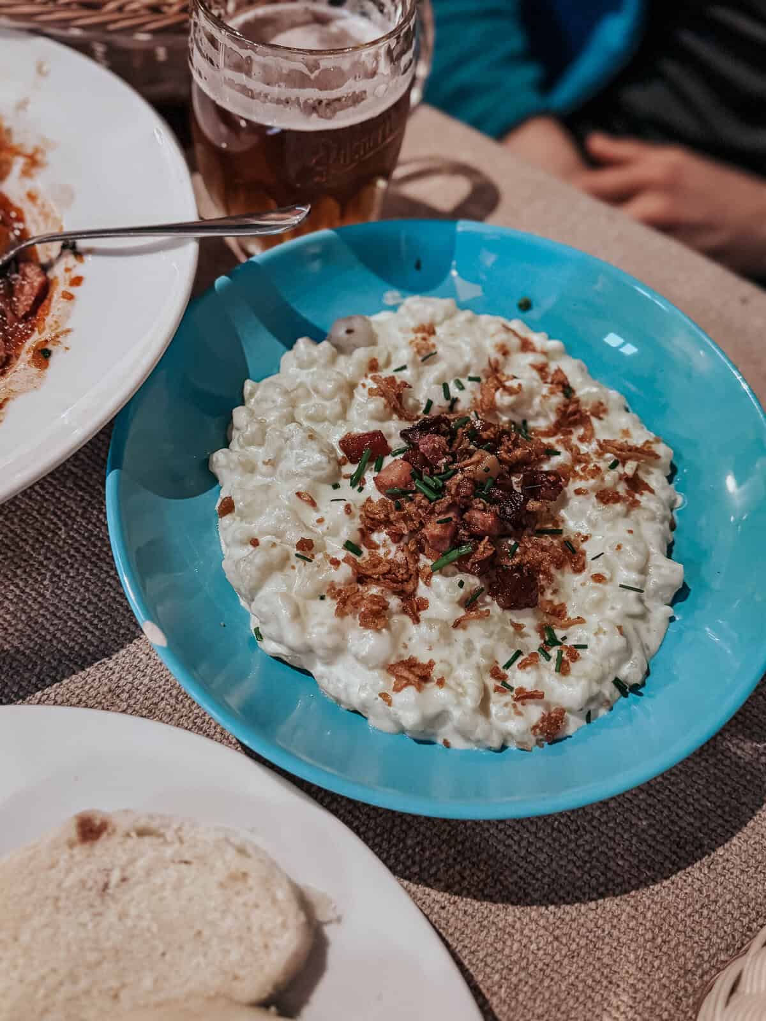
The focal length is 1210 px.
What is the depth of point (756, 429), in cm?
48.1
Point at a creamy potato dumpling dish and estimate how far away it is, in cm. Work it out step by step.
Pixel: (452, 526)
Edge pixels: (247, 387), (648, 661)
Size in the image = sqrt((648 - 247)^2 + (661 - 387)^2) = 486 px
True size ≈ 18.0 cm
Depth = focal length * true size / size in the image = 1210 * 18.0 / 486 = 44.8 cm
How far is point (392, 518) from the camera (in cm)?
44.5
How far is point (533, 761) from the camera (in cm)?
41.5
